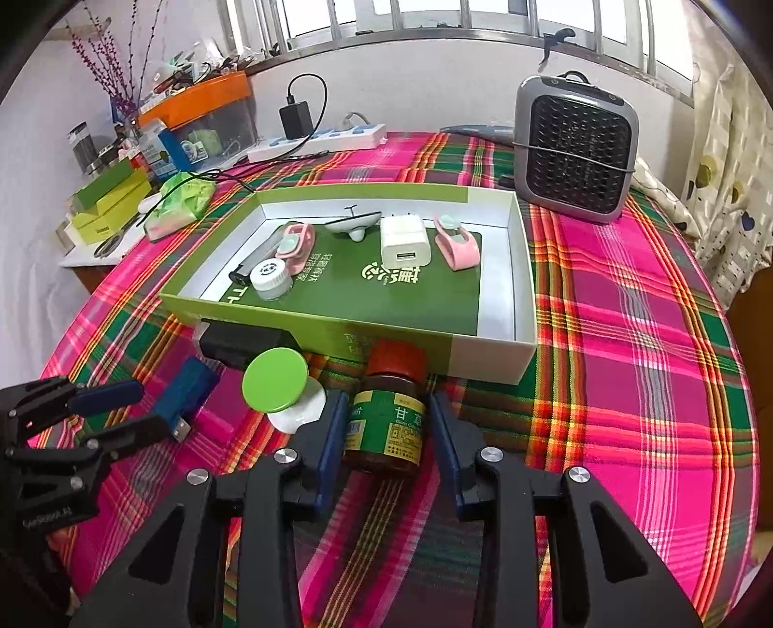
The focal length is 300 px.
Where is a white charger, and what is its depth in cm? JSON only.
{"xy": [405, 242], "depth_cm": 18.9}
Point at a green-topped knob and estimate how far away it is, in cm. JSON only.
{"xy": [276, 382], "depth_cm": 12.4}
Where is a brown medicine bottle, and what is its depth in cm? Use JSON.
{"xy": [389, 418], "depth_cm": 10.8}
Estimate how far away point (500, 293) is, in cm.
17.8
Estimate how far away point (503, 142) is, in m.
0.37
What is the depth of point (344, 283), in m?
0.20
